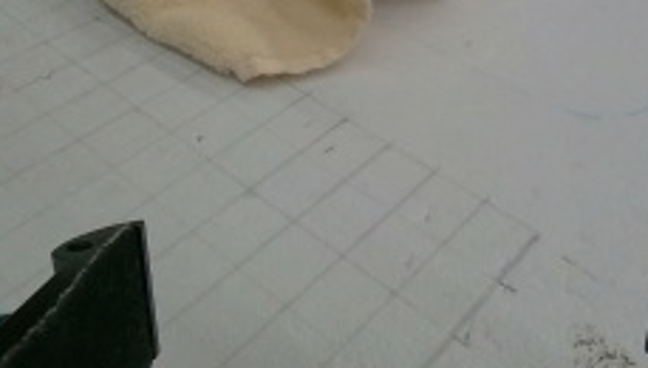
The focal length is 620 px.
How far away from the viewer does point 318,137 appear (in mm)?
216

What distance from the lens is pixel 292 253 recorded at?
0.593ft

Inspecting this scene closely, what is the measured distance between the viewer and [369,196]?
0.198m

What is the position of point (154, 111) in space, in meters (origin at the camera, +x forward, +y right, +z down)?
(0.222, -0.060, -0.025)

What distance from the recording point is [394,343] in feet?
0.527

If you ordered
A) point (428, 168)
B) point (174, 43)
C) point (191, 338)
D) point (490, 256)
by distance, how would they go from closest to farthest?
1. point (191, 338)
2. point (490, 256)
3. point (428, 168)
4. point (174, 43)

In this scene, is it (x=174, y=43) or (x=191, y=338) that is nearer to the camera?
(x=191, y=338)

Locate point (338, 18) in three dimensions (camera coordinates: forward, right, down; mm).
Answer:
(245, 6, -64)

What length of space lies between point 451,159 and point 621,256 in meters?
0.062

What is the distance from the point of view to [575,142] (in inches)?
8.64

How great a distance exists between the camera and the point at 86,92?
0.228m

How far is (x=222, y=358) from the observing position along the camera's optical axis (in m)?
0.156

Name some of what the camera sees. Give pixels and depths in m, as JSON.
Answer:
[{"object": "towel", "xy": [284, 46], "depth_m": 0.239}]

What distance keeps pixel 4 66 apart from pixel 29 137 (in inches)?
1.75

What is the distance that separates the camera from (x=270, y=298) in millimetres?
169

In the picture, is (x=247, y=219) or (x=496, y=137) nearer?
(x=247, y=219)

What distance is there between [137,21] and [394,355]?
169mm

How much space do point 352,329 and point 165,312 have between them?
0.050 metres
